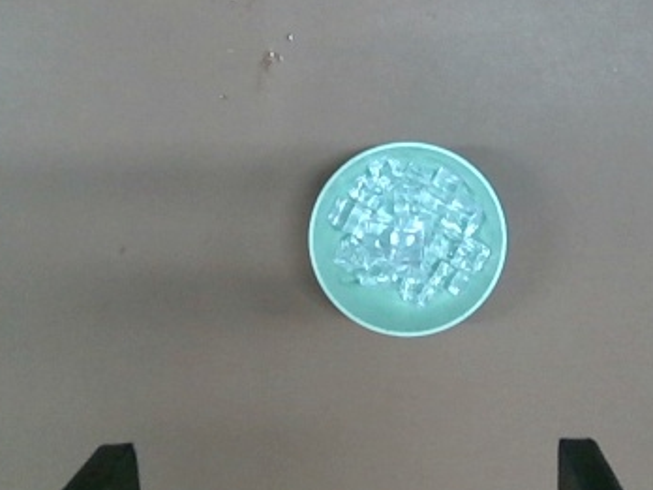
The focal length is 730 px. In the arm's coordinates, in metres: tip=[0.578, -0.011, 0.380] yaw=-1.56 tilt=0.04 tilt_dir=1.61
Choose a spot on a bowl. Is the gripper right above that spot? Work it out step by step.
Bowl: at (408, 241)
Where the gripper would land: (397, 216)
Error right in the image ~ 0.007 m
Error up in the image ~ -0.018 m
Image right, in the arm's axes = (cos(yaw), sin(yaw)) = (cos(-1.56), sin(-1.56)) = (0.011, -1.000)
Image up, in the arm's axes = (-sin(yaw), cos(yaw)) = (1.000, 0.011)
Move = error right * image right + error up * image up = 0.007 * (0.011, -1.000) + (-0.018) * (1.000, 0.011) = (-0.018, -0.007) m
Goal = tip + move = (0.578, -0.011) + (-0.018, -0.007) = (0.560, -0.018) m
Length of the move = sqrt((-0.018)**2 + (-0.007)**2) = 0.019 m
Lined up (within 0.02 m)? 0.019 < 0.02, so yes
